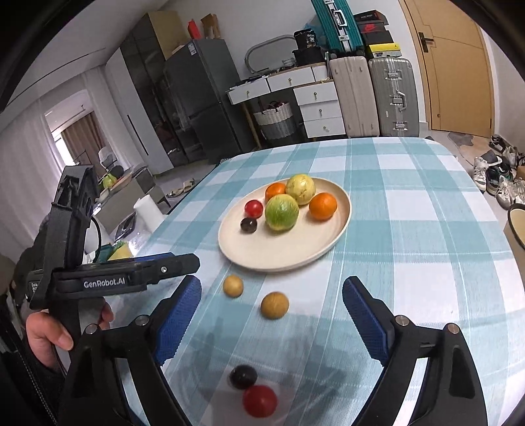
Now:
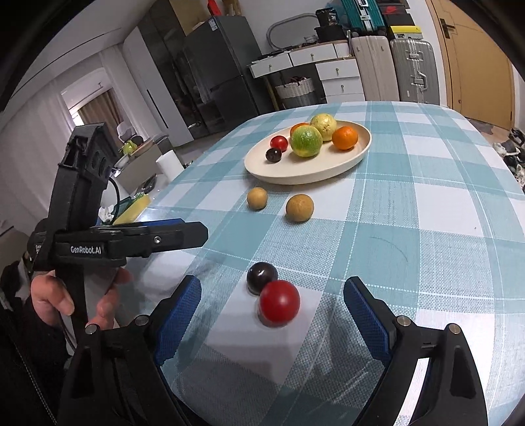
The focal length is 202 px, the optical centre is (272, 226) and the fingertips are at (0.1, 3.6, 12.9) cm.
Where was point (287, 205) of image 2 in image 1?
[262, 303]
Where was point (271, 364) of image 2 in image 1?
out of view
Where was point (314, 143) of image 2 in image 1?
[290, 218]
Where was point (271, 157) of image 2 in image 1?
[246, 228]
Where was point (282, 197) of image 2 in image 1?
[257, 283]
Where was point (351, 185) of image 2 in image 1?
[327, 271]
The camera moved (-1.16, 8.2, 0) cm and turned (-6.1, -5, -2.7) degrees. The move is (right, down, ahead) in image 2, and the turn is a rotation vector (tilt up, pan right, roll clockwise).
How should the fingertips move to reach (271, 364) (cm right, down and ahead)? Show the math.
Match in image 1: out of view, so can't triangulate
Depth by eye ≈ 12.1 cm
Right of the camera ≈ 0.0 cm
Down from the camera ≈ 10.0 cm
Offset = (right, down, depth) − fingertips = (0.0, 10.0, 12.1) − (0.1, 3.6, 12.9) = (-0.1, 6.4, -0.8) cm
Is that point where the fingertips would close? no
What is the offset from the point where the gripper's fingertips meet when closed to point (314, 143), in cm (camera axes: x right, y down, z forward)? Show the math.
Match in image 1: (290, 218)
Lens distortion: too large to triangulate
Depth by eye ≈ 27.5 cm
Right of the camera ≈ 6.3 cm
Down from the camera ≈ -12.3 cm
Offset = (right, down, depth) − fingertips = (6.3, -12.3, 27.5) − (0.1, 3.6, 12.9) = (6.2, -15.9, 14.6) cm
Is that point where the fingertips would close? no
